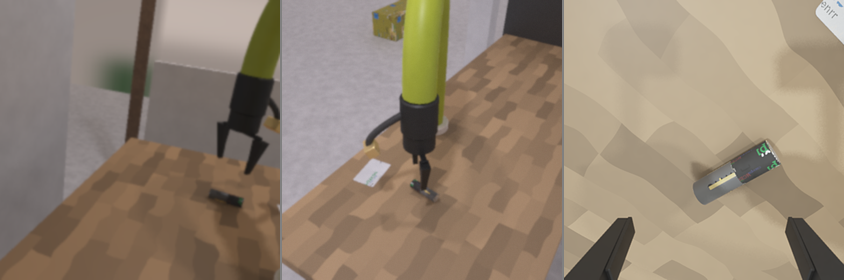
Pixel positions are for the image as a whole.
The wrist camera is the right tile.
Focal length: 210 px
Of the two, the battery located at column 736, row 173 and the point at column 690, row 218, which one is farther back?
The point at column 690, row 218
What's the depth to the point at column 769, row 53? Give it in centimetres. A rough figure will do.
14cm
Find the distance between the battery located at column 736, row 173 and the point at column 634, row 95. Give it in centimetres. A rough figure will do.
9cm
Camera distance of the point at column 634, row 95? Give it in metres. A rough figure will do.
0.15m
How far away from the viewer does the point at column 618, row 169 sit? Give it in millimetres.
187mm
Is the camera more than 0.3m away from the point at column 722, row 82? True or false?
False
